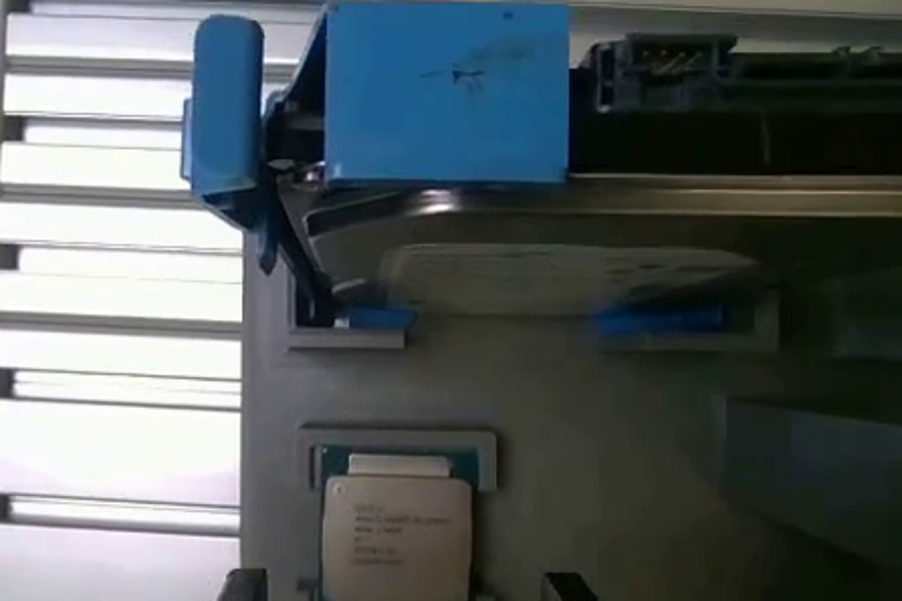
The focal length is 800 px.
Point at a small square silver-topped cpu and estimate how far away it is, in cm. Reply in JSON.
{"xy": [394, 531], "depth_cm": 22.4}
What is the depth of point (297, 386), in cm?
23.8
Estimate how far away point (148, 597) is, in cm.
24.9
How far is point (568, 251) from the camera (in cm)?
11.9
